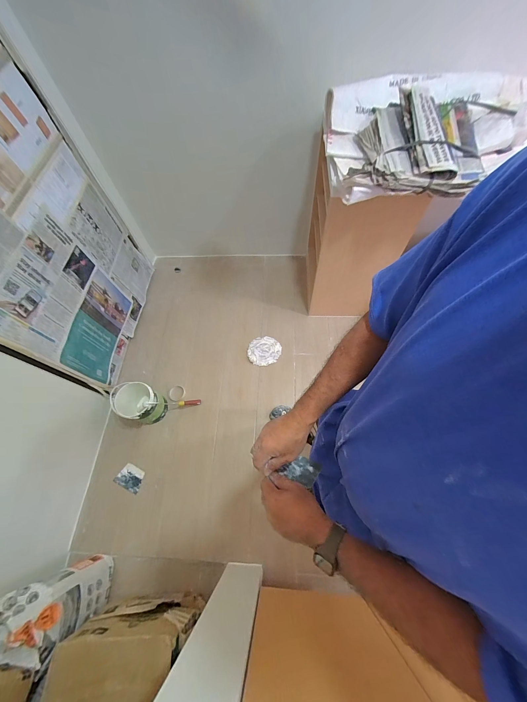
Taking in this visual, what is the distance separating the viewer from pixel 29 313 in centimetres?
95.2

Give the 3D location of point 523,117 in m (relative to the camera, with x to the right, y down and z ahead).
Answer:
(0.842, -0.757, 0.829)

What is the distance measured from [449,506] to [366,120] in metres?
1.279

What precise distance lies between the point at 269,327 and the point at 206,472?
0.887m

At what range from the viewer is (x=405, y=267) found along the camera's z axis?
1.085ft

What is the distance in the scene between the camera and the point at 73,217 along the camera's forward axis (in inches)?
44.65

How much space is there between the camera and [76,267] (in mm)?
1157

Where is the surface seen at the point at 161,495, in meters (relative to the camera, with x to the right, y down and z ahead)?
(-0.460, 0.655, 1.159)

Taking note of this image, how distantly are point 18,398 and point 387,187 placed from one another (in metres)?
1.498

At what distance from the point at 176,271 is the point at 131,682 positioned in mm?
1859

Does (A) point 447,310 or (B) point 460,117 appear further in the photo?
(B) point 460,117

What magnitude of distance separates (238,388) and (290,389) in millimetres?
286

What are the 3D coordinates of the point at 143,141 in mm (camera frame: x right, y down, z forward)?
(-412, -723, 882)

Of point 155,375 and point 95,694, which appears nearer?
point 95,694

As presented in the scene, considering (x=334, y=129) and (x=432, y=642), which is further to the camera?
(x=334, y=129)

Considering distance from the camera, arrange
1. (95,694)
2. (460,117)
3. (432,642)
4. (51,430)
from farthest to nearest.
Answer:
1. (51,430)
2. (460,117)
3. (95,694)
4. (432,642)

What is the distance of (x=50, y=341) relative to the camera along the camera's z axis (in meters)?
1.029

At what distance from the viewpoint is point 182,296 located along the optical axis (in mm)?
1721

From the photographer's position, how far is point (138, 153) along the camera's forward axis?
3.168 feet

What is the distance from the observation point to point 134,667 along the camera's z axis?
0.739 metres

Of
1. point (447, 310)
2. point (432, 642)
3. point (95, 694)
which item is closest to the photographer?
point (447, 310)

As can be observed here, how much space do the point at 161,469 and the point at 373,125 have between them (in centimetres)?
167.3

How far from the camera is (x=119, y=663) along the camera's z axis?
744 millimetres
